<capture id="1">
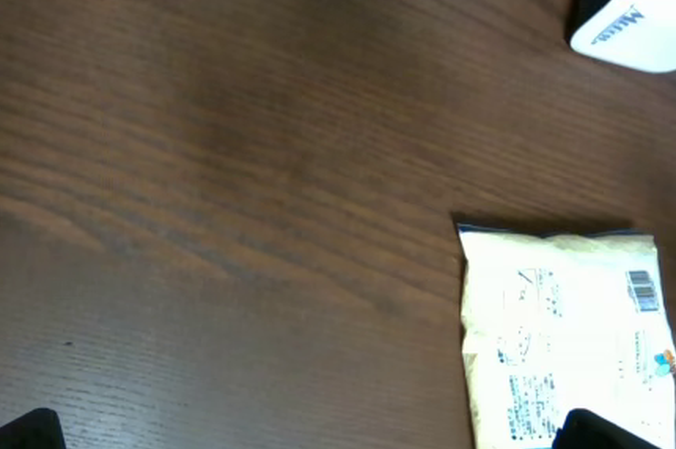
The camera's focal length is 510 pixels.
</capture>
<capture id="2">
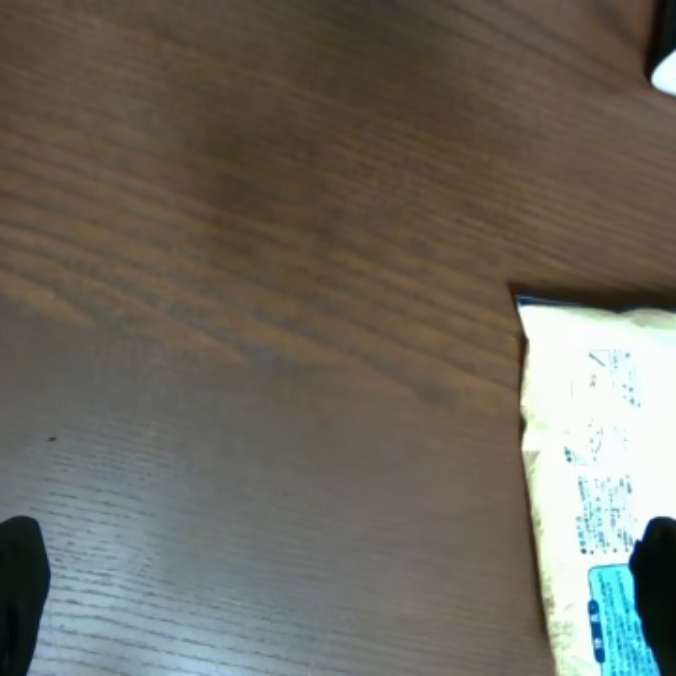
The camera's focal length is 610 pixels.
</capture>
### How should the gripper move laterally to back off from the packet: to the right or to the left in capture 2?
Left

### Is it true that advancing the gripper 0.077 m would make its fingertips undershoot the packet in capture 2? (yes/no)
Yes

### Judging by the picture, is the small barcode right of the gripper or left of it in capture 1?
Right

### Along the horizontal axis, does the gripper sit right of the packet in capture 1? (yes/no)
No

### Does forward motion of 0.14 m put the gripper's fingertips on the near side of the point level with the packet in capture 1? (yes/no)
Yes

